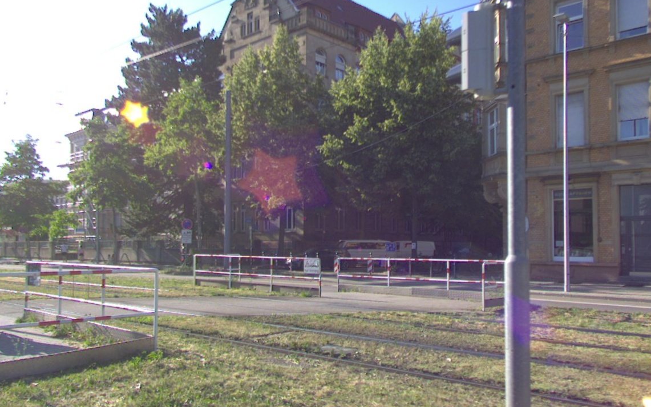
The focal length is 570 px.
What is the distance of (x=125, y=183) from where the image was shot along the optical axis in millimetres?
38909

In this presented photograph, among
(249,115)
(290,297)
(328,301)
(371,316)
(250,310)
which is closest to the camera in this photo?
(371,316)

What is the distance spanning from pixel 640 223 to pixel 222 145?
22371 millimetres

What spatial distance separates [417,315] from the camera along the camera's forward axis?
34.6ft

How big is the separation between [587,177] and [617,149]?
1.38 m

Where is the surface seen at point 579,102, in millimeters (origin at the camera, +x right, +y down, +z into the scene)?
(9924, -3819, 22415)

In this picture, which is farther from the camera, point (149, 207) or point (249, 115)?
point (149, 207)

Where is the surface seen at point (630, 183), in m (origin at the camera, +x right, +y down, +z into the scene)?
(11.19, -0.71, 20.92)

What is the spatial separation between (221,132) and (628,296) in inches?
864

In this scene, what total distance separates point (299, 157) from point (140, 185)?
14.0 meters

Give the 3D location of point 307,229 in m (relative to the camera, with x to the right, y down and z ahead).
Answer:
(-1.39, 2.04, 44.66)

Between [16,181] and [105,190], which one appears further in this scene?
[16,181]

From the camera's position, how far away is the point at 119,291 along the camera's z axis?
16.4 metres

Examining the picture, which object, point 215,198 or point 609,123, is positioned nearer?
point 609,123

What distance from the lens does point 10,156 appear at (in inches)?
1960

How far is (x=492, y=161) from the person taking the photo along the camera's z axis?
81.4 ft

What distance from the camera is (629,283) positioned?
20.2 meters

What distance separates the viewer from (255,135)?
3260cm

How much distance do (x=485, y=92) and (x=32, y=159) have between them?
175 feet

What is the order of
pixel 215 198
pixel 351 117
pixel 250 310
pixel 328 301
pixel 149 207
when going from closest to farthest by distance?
1. pixel 250 310
2. pixel 328 301
3. pixel 351 117
4. pixel 149 207
5. pixel 215 198

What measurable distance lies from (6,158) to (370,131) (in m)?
36.8

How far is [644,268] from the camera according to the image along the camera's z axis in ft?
67.3

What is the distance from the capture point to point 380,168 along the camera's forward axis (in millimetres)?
27766
